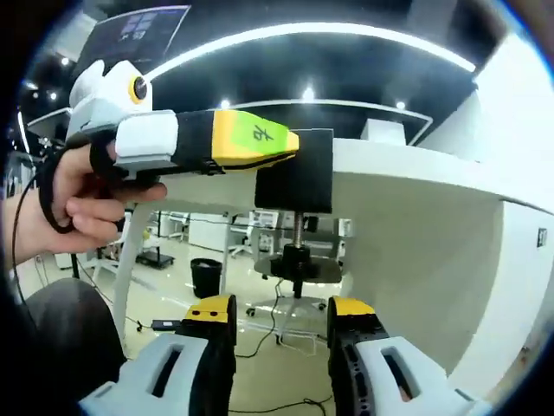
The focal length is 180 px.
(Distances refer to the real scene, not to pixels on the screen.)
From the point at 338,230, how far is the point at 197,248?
2319 mm

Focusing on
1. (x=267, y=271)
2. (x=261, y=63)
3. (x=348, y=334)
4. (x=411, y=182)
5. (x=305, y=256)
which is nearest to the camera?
(x=348, y=334)

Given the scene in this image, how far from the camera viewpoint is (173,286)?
1.222 meters

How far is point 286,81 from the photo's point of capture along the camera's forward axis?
94.34 inches

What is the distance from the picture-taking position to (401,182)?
0.111 m

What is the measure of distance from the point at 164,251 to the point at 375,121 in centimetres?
404.3

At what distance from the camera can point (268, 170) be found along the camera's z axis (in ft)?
0.389

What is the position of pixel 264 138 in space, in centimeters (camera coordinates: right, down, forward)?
(-1.1, -3.7, 9.2)

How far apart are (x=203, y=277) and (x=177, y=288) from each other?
1.130 feet

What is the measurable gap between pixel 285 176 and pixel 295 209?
0.022m

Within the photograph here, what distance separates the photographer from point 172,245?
2.470m

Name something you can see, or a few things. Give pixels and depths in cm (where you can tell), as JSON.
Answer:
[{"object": "black clamp fixture", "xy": [303, 182], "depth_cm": 11.3}, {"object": "dark bin", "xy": [206, 277], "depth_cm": 115.5}, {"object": "white desk", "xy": [407, 234]}]

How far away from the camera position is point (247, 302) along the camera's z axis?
1.247 m

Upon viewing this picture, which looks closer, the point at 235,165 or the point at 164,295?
the point at 235,165

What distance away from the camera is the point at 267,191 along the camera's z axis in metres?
0.118

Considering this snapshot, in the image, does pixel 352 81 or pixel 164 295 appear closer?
pixel 164 295

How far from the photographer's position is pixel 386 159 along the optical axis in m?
0.107

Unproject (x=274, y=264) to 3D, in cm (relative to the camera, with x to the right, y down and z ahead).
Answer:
(-0.8, 4.4, 13.7)
